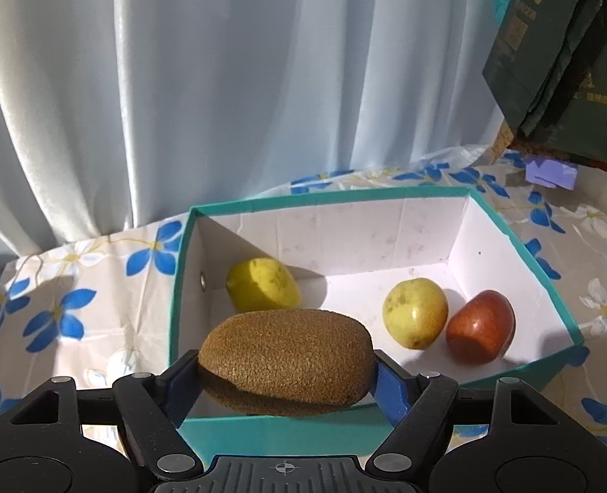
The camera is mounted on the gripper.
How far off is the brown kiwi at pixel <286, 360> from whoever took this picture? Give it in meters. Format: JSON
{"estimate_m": 0.118}
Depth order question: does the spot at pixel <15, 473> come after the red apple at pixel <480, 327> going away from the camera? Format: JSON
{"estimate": false}
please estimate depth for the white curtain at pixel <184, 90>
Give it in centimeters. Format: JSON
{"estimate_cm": 39.8}
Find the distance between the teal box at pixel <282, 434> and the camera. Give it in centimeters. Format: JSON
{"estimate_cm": 19.1}
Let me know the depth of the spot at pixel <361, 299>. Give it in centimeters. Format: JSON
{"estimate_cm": 38.1}
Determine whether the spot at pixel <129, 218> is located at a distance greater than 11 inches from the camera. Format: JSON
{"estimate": true}
